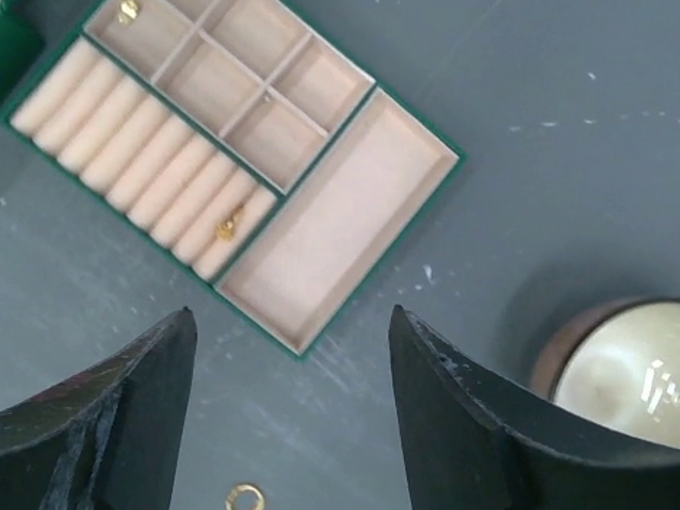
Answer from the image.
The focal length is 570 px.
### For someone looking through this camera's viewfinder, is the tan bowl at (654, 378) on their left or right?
right

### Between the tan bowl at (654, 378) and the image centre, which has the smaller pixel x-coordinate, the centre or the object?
the centre

